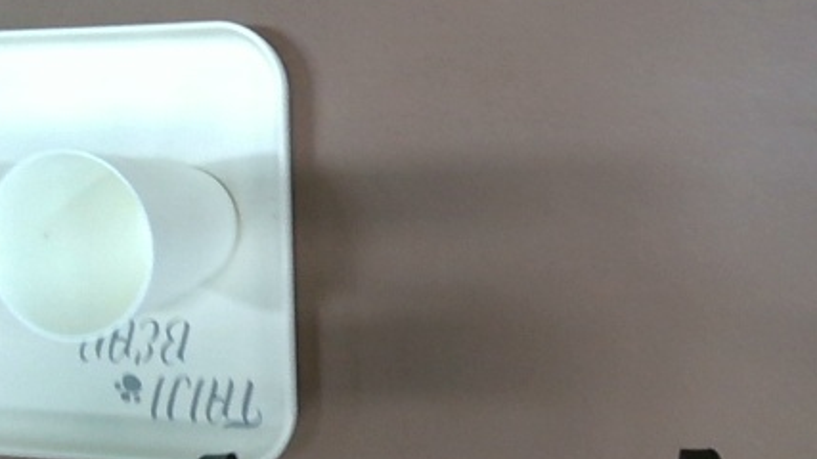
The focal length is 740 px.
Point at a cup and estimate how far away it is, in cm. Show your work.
Pixel: (58, 238)
Endpoints: (98, 336), (118, 159)
Size in the image = sqrt((118 - 98)**2 + (336 - 159)**2) = 178 px
True size ~ 7.3 cm
Distance from the camera = focal length * true size / size in the image = 740 * 7.3 / 178 = 30.3 cm
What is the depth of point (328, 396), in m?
0.37
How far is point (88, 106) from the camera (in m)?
0.38
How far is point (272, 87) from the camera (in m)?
0.35
